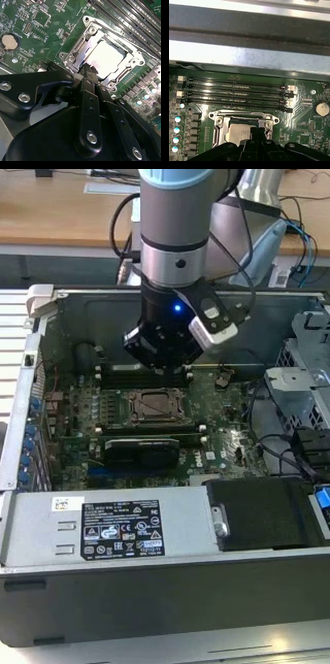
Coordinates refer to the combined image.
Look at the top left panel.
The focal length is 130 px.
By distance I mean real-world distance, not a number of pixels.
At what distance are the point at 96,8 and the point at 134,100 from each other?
0.149 meters

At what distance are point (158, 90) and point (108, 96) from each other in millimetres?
132

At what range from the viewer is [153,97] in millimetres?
212

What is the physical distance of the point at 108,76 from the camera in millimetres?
189

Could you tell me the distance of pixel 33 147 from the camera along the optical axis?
0.054 meters

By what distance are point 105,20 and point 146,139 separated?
0.130 m

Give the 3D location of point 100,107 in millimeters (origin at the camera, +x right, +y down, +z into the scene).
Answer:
(16, 21, 106)

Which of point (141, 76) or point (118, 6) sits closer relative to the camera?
point (118, 6)

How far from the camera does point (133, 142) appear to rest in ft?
0.235

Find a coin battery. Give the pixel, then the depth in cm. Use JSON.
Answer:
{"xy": [9, 41], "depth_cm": 16.8}

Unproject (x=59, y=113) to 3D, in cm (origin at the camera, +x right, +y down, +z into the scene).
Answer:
(-1.2, 1.9, 7.7)

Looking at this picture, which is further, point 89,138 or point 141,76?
point 141,76

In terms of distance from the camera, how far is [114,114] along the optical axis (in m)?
0.089

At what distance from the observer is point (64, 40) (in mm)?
172

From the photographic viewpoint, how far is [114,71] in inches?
7.27

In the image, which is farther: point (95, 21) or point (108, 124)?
point (95, 21)

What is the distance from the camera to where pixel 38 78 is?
89 mm

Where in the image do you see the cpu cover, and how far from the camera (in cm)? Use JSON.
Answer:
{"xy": [87, 35], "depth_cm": 16.4}

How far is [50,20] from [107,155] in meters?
0.153
